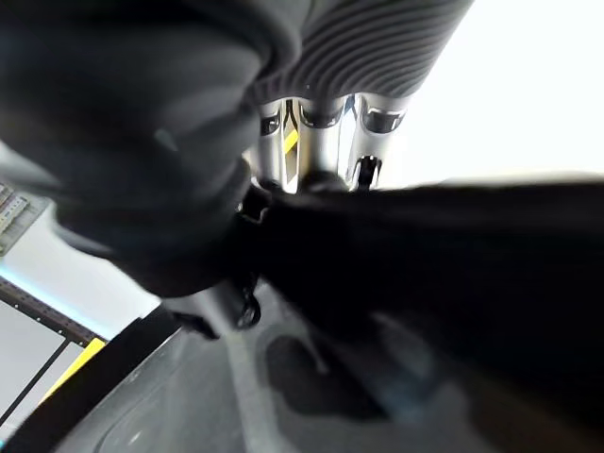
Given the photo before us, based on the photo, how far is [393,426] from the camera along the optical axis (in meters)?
0.08

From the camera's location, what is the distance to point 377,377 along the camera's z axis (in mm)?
92

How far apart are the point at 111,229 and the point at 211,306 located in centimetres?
4.1

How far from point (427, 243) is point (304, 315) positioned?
50 millimetres

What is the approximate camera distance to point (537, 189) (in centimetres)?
8.0

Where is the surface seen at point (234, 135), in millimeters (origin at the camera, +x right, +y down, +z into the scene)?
(-14, -26, 72)

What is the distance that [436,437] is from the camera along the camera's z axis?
0.247 feet

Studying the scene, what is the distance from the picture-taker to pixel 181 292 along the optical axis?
8.7cm

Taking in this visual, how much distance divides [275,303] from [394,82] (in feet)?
0.32

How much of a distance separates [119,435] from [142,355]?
3.7 centimetres

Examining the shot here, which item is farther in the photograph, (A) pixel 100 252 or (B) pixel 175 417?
(B) pixel 175 417

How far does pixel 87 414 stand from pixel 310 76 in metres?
0.19

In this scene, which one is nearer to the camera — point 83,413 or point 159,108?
point 159,108

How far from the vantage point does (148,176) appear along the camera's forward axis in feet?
0.21

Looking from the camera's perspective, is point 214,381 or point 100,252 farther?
point 214,381

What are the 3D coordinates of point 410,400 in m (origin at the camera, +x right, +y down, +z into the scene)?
(0.036, 0.049, 0.085)

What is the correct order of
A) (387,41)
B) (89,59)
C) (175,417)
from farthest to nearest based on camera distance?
1. (175,417)
2. (387,41)
3. (89,59)

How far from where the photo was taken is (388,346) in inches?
3.65

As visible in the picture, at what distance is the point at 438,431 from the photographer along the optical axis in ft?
0.25

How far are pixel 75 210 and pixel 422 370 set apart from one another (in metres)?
0.10

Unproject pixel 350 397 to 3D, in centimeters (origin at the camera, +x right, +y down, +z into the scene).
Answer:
(2.0, 5.4, 9.5)

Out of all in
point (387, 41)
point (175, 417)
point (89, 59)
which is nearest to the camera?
point (89, 59)

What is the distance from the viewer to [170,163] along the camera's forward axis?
0.211 ft
